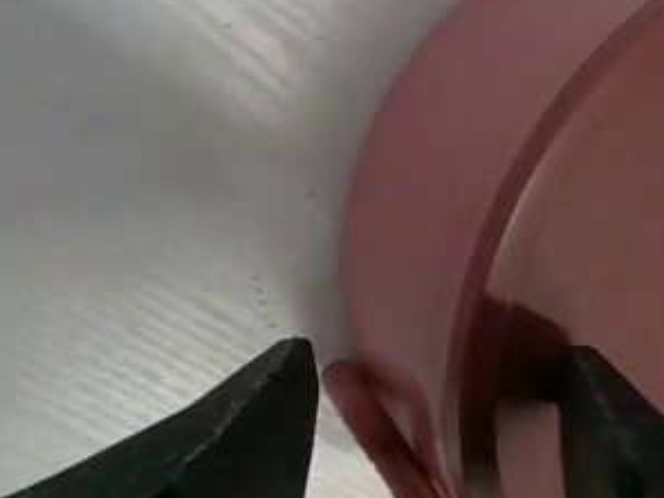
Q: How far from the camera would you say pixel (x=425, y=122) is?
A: It's roughly 16 cm from the lens.
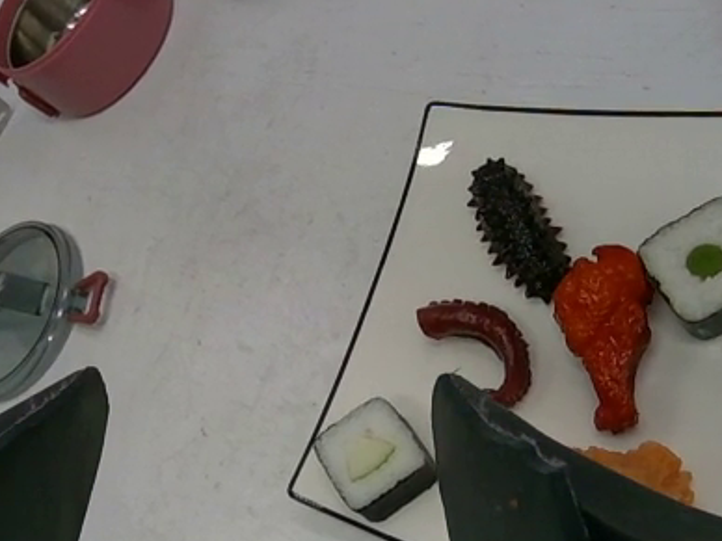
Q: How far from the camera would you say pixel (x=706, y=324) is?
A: It's roughly 28 cm from the lens.
